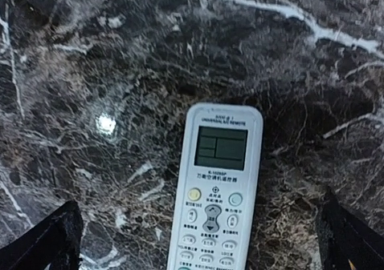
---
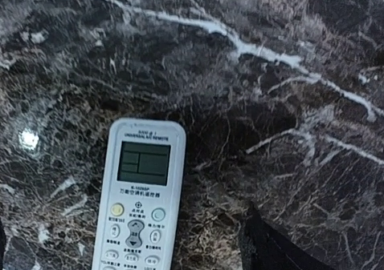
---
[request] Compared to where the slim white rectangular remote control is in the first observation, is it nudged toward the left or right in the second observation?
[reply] Left.
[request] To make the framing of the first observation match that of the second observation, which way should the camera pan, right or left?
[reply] Right.
